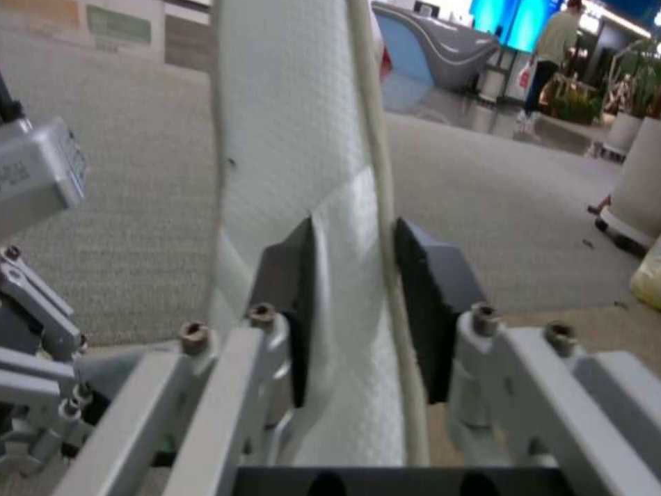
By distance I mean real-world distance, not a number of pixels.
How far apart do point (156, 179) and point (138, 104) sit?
616mm

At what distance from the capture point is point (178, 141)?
4.251ft

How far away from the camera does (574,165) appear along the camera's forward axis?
3.46m

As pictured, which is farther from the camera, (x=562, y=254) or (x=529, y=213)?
(x=529, y=213)

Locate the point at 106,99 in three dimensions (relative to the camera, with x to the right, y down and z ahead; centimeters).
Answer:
(-96.0, -47.6, 141.5)

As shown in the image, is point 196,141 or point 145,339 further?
point 196,141

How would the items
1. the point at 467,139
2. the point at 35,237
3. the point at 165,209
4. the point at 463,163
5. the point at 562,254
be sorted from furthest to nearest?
1. the point at 467,139
2. the point at 463,163
3. the point at 562,254
4. the point at 165,209
5. the point at 35,237

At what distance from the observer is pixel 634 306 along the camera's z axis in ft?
4.05

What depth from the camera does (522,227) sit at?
5.326 feet

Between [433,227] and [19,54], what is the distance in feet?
6.27

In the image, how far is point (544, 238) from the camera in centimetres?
158.3

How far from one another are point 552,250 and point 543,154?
248.1 cm

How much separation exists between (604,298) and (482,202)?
654 mm

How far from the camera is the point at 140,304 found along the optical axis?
672 millimetres

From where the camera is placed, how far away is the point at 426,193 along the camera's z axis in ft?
5.38

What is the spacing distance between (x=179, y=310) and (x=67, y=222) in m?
0.37

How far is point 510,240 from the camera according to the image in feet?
4.75

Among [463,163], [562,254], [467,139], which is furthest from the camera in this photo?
[467,139]

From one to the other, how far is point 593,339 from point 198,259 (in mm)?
1150

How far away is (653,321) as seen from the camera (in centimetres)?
118.1

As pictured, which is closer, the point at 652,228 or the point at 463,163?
the point at 652,228

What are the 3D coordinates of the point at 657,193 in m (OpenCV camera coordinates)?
(1.601, -0.199, 1.605)

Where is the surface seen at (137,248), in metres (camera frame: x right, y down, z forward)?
(-0.460, 0.000, 0.793)
